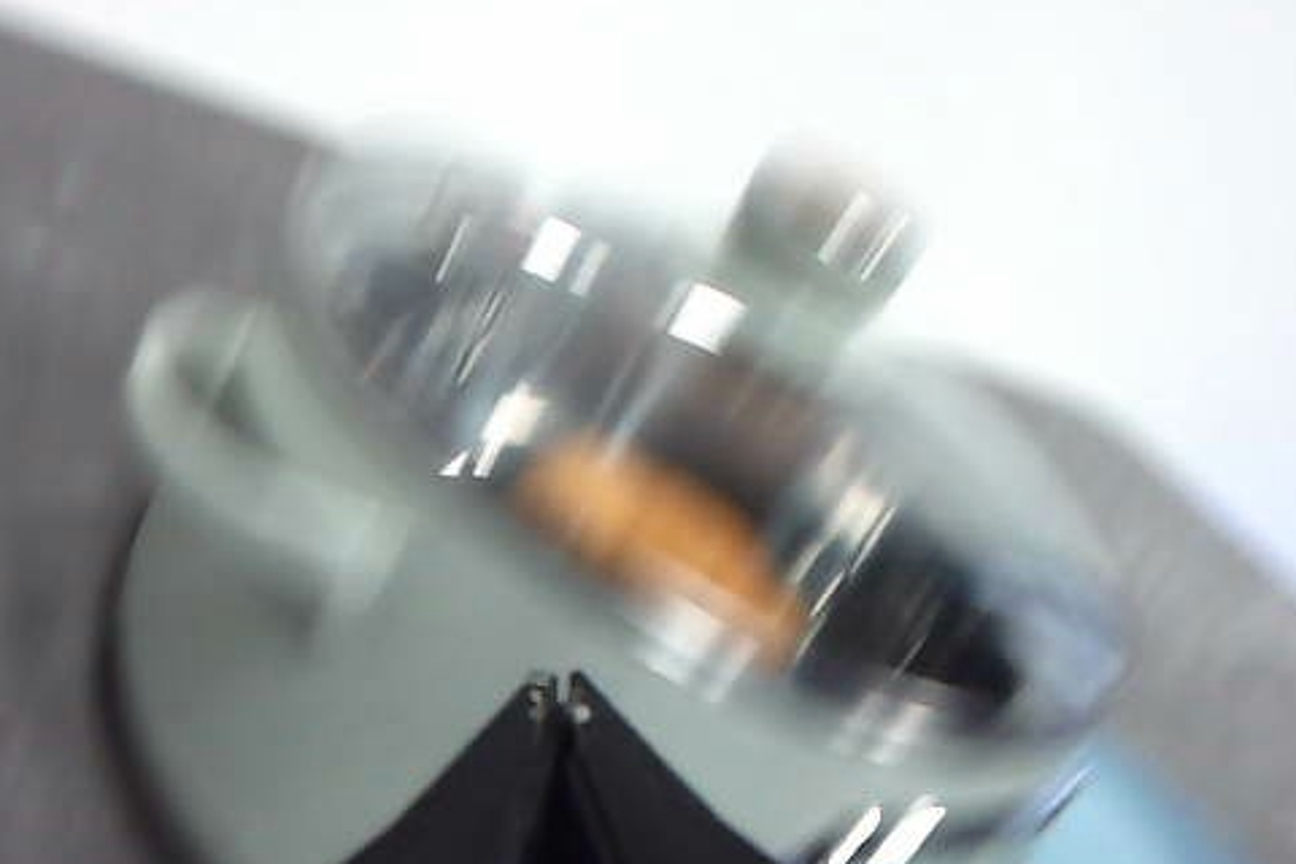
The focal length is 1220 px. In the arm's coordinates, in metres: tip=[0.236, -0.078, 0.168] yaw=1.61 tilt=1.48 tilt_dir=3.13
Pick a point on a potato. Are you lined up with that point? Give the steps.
Potato: pixel (652, 525)
Spot straight below the gripper: below the picture
Error right in the picture: about 0.068 m
Error up in the picture: about 0.213 m
Picture right, in the arm's axes = (cos(yaw), sin(yaw)) = (cos(1.61), sin(1.61)) = (-0.039, 0.999)
Picture up, in the arm's axes = (-sin(yaw), cos(yaw)) = (-0.999, -0.039)
Move = error right * picture right + error up * picture up = 0.068 * (-0.039, 0.999) + 0.213 * (-0.999, -0.039) = (-0.215, 0.060) m
Goal = tip + move = (0.236, -0.078) + (-0.215, 0.060) = (0.021, -0.018) m
Length of the move = sqrt((-0.215)^2 + 0.060^2) = 0.223 m
Lined up (within 0.02 m)? 0.223 >= 0.02, so no
